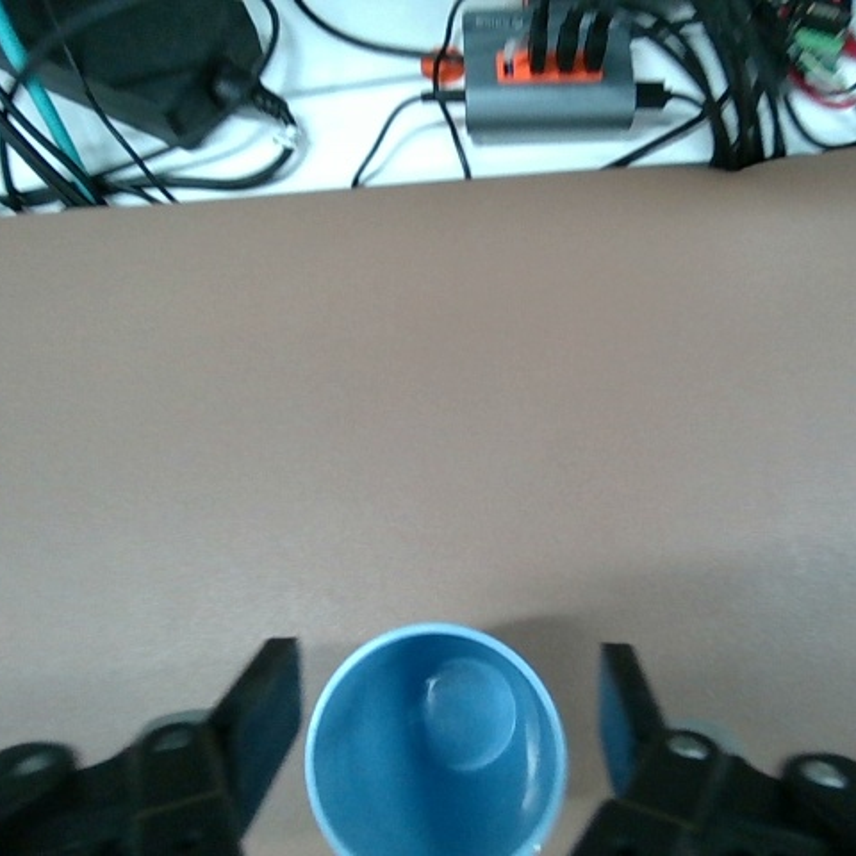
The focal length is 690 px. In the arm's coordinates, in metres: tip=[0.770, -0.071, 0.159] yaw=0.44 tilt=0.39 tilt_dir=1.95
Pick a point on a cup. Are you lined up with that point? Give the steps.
Cup: at (437, 739)
Where the gripper would land: (464, 674)
Error right in the picture: about -0.011 m
Error up in the picture: about -0.027 m
Picture right, in the arm's axes = (cos(yaw), sin(yaw)) = (cos(0.44), sin(0.44)) = (0.905, 0.426)
Picture up, in the arm's axes = (-sin(yaw), cos(yaw)) = (-0.426, 0.905)
Move = error right * picture right + error up * picture up = -0.011 * (0.905, 0.426) + (-0.027) * (-0.426, 0.905) = (0.002, -0.029) m
New position = tip + move = (0.770, -0.071) + (0.002, -0.029) = (0.772, -0.100) m
Distance to move = sqrt(0.002^2 + (-0.029)^2) = 0.029 m
Lined up (within 0.02 m)? 0.029 >= 0.02, so no
